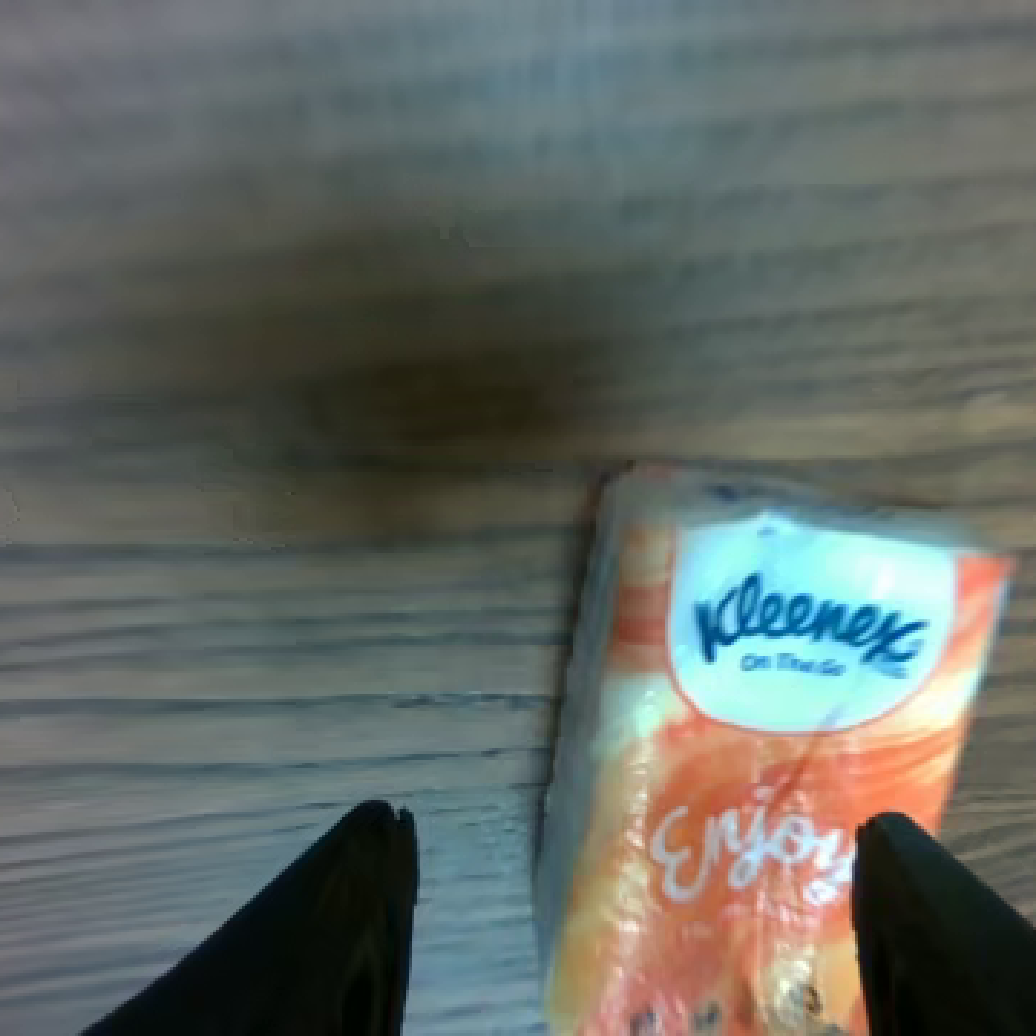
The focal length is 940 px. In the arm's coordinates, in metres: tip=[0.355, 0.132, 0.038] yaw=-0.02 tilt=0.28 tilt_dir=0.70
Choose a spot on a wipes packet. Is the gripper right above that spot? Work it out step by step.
Wipes packet: at (789, 614)
Spot straight below the gripper: (620, 762)
Error right in the picture ≈ 0.021 m
Error up in the picture ≈ 0.017 m
Picture right, in the arm's axes = (cos(yaw), sin(yaw)) = (cos(-0.02), sin(-0.02)) = (1.000, -0.020)
Picture up, in the arm's axes = (-sin(yaw), cos(yaw)) = (0.020, 1.000)
Move = error right · picture right + error up · picture up = 0.021 · (1.000, -0.020) + 0.017 · (0.020, 1.000) = (0.021, 0.017) m
New position = tip + move = (0.355, 0.132) + (0.021, 0.017) = (0.376, 0.149) m
Distance to move = √(0.021² + 0.017²) = 0.027 m
Lined up (within 0.02 m)? 0.027 ≥ 0.02, so no
